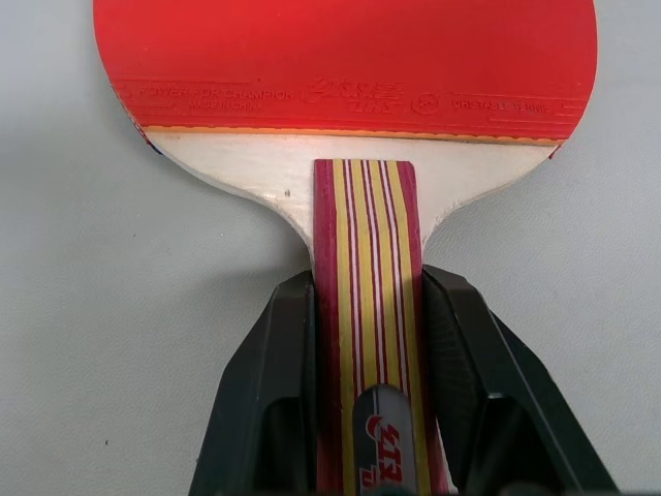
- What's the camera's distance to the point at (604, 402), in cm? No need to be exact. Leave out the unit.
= 11
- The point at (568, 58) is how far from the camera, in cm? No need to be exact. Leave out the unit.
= 12
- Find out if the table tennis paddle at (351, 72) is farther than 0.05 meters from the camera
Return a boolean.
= True
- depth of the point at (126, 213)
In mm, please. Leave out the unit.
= 114
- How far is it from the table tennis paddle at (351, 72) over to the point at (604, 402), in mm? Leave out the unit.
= 114
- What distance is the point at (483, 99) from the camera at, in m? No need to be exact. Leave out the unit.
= 0.11
